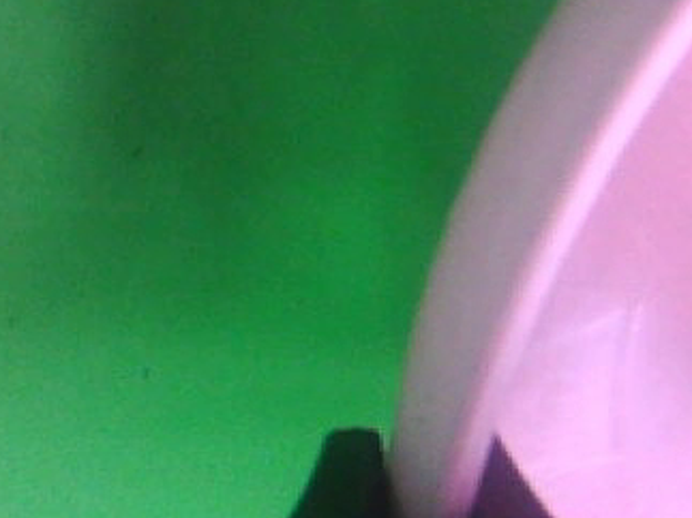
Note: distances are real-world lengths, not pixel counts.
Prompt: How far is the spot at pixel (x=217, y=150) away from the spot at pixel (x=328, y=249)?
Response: About 2.7 cm.

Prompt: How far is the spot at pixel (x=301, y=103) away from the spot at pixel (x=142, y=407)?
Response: About 5.6 cm.

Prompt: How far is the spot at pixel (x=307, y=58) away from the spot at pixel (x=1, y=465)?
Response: About 7.9 cm.

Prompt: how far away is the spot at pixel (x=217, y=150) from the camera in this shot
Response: About 16.8 cm.

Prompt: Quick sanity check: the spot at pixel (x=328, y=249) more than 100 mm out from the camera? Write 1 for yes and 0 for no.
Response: 1

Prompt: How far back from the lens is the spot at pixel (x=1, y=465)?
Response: About 17.0 cm.

